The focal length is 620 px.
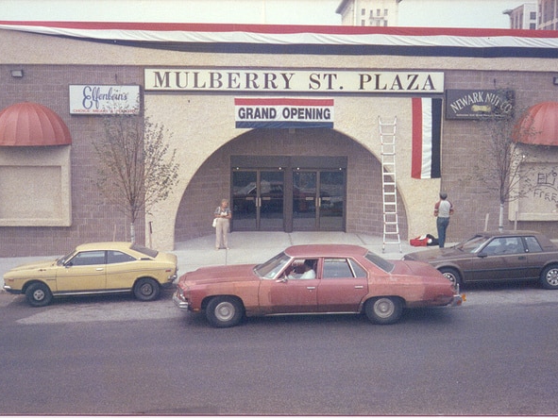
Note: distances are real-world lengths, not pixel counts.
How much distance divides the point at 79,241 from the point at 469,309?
1104 centimetres

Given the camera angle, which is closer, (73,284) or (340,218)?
(73,284)

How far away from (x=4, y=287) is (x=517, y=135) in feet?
42.6

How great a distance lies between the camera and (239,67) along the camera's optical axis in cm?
1734

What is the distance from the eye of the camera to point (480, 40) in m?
17.6

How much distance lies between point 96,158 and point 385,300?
10.2 m

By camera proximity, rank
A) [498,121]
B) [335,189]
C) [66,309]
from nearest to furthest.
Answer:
[66,309] < [498,121] < [335,189]

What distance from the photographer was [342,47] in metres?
17.4

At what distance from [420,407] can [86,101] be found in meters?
13.4

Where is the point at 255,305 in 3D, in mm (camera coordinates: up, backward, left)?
(-1582, -10202, 388)

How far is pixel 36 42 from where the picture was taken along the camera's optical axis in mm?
16876

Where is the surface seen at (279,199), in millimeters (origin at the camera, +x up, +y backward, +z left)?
(313, -20594, -31)

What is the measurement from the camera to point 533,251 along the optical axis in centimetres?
1275

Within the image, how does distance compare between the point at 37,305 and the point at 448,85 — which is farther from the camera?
the point at 448,85

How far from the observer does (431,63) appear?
17.5 meters

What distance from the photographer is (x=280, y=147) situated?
20.2 meters

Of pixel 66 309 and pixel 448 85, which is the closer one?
pixel 66 309

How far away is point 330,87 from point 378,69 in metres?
1.43

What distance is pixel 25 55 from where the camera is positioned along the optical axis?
16859 millimetres

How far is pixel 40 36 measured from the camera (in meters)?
16.8

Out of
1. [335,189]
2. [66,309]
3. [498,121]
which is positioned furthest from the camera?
[335,189]

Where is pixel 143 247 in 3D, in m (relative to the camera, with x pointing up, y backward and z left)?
(-0.83, -13.34, 2.92)

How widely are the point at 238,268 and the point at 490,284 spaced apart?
5.78 meters
